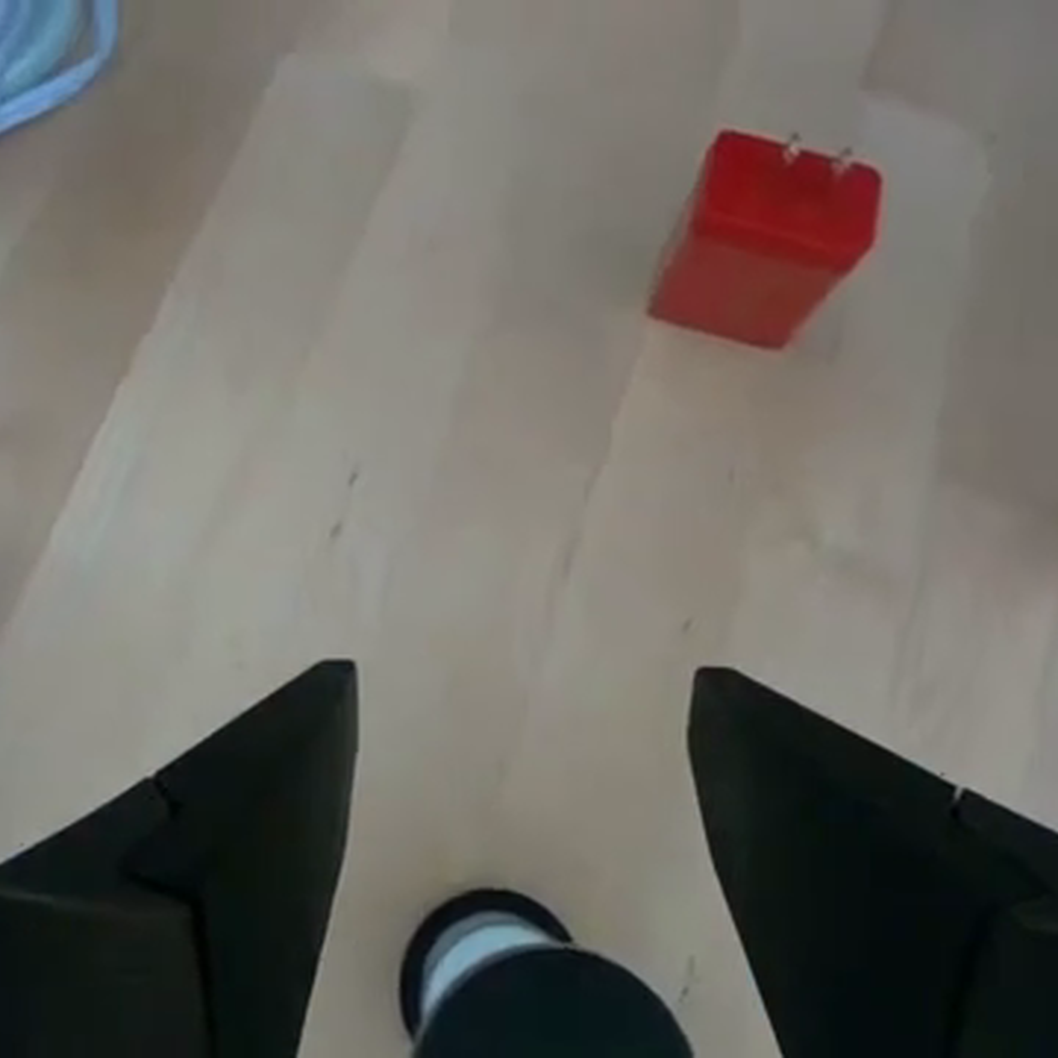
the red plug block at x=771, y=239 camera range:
245 mm.
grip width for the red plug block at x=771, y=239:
45 mm.
